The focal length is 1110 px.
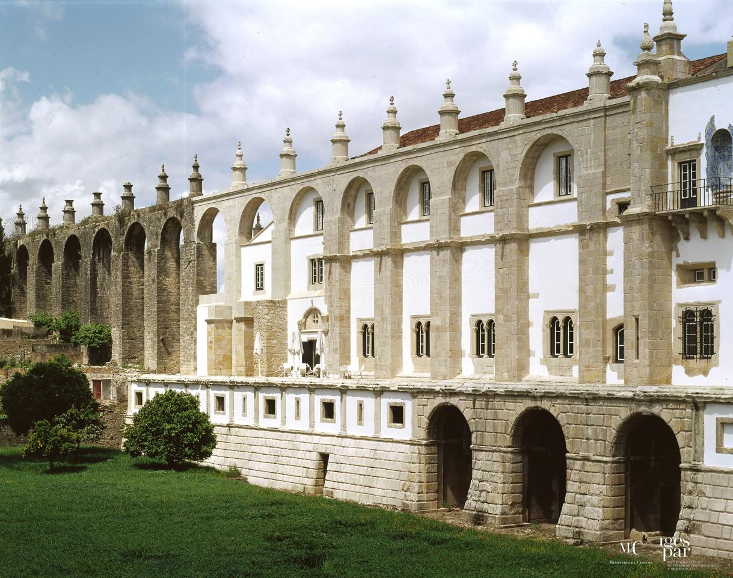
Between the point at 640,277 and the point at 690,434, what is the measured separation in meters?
5.17

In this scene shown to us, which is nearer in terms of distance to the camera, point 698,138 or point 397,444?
point 698,138

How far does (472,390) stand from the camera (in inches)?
1357

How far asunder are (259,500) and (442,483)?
20.1ft

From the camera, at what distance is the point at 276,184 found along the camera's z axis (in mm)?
48500

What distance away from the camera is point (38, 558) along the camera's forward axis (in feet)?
92.8

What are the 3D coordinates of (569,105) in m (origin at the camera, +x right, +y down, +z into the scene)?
(6.90, -6.23, 37.62)

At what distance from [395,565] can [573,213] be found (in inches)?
510

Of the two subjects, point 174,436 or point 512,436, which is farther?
point 174,436

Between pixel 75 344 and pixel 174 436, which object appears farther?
pixel 75 344

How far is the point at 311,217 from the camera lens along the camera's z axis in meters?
47.2

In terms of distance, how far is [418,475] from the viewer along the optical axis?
119 feet

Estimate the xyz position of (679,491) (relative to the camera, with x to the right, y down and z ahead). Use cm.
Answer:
(899, 580, 3178)

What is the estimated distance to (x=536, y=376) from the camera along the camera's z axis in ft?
117

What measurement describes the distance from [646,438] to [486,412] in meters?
5.00

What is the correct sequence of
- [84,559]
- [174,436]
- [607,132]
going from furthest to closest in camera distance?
[174,436] → [607,132] → [84,559]

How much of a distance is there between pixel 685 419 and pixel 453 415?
10.6 m

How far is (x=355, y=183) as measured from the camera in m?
44.3

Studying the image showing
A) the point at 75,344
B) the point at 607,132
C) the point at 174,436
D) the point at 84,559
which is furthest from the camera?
the point at 75,344

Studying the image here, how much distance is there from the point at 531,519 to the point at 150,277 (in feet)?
100

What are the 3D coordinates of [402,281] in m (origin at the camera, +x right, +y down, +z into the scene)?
(1.36, -0.27, 41.72)

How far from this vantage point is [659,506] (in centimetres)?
3148

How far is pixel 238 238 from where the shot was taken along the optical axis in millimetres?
50969
